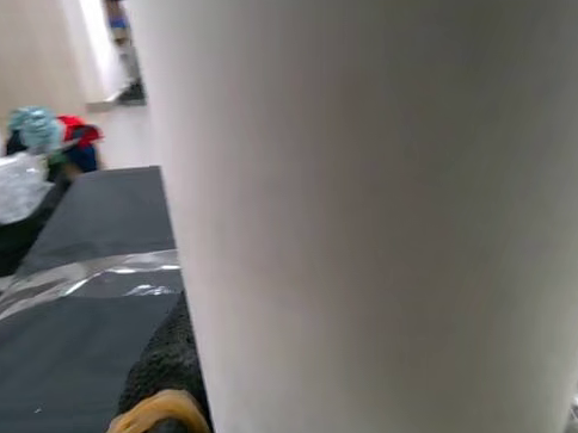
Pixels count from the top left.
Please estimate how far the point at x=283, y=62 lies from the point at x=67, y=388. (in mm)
293 mm
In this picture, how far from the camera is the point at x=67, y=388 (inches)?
11.1 in
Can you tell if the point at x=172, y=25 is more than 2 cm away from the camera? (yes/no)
yes
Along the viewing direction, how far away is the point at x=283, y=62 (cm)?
4.4 cm
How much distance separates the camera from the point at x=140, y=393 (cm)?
6.6 cm
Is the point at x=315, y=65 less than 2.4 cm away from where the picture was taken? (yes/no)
no
